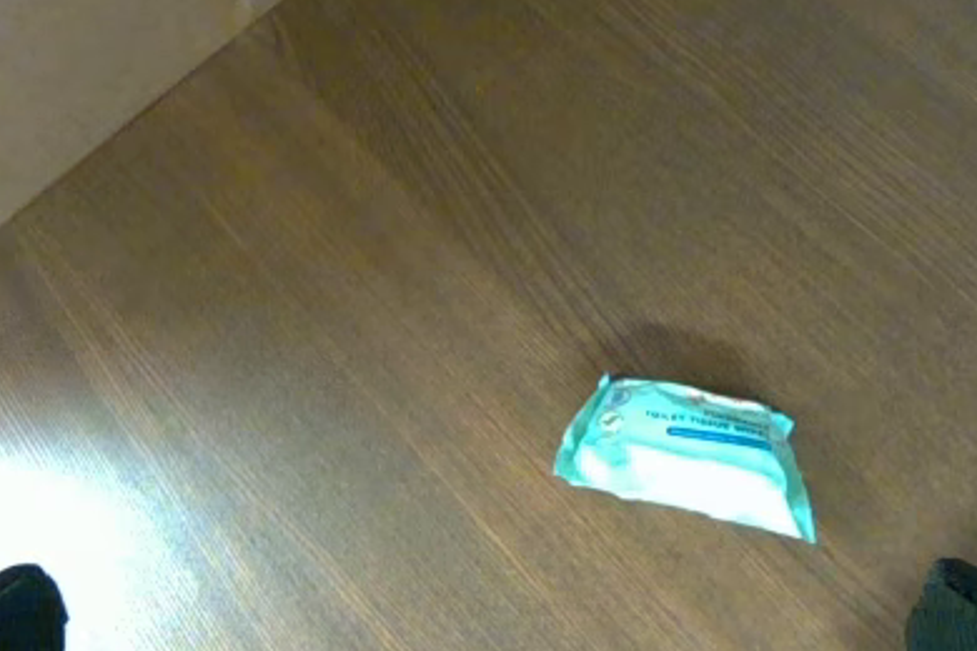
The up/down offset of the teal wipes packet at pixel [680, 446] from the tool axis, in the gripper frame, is 15 centimetres down.
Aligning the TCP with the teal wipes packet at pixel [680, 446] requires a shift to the right.
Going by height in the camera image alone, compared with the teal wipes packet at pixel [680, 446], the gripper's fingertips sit lower.
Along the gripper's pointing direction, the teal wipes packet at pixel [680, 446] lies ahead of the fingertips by 25 centimetres.
